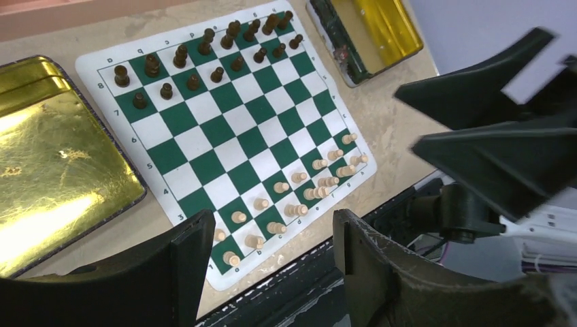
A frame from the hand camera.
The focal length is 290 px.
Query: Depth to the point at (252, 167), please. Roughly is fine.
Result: Relative to the camera, the point at (252, 167) sits at a depth of 417 mm.
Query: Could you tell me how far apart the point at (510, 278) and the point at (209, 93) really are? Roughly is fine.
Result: The point at (510, 278) and the point at (209, 93) are 717 mm apart.
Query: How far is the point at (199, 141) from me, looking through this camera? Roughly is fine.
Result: Along the camera's viewing axis, the point at (199, 141) is 388 mm out.
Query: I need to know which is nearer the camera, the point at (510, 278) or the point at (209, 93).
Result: Between the point at (510, 278) and the point at (209, 93), the one more in the foreground is the point at (209, 93).
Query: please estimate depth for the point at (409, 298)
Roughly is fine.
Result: The camera is separated from the point at (409, 298) by 62 mm.
